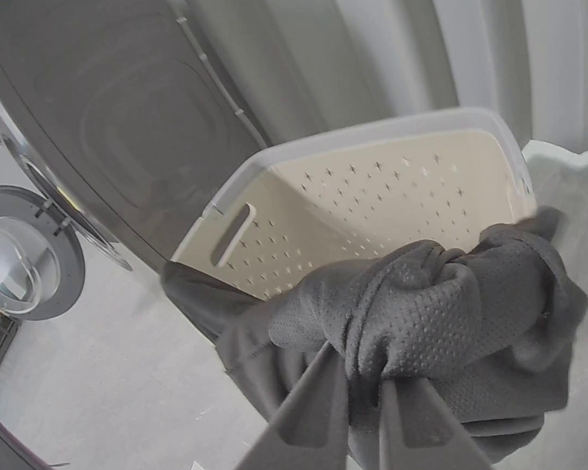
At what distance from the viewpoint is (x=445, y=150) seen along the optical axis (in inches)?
11.60

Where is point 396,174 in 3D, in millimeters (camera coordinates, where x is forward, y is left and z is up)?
(365, -141, 83)

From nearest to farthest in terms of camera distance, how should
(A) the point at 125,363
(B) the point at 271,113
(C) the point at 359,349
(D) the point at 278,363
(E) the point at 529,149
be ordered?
(C) the point at 359,349 < (D) the point at 278,363 < (E) the point at 529,149 < (B) the point at 271,113 < (A) the point at 125,363

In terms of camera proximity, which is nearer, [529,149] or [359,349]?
[359,349]

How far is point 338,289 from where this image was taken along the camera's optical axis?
0.09 m

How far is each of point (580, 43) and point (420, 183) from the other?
46.8 cm

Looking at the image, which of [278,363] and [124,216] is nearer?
[278,363]

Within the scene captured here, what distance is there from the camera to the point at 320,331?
9.5 centimetres

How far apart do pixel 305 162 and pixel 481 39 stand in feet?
1.43

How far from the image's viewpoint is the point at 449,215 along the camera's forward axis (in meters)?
0.37

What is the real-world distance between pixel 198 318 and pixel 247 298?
5.5 centimetres

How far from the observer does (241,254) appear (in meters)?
0.45

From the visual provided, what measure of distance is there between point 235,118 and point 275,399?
622mm

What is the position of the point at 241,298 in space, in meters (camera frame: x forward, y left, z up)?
(0.293, 0.054, -0.065)

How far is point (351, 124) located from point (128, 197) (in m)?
0.56

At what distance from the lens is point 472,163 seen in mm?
282

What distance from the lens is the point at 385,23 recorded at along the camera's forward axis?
1.527ft

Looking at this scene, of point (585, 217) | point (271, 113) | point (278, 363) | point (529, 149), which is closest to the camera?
point (278, 363)

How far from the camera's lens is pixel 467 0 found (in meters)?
0.34

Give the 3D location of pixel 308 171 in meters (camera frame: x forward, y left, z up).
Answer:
(0.441, -0.022, 0.101)

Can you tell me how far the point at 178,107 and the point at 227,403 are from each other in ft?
2.17

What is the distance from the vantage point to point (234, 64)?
0.69 metres

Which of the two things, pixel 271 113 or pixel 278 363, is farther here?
pixel 271 113
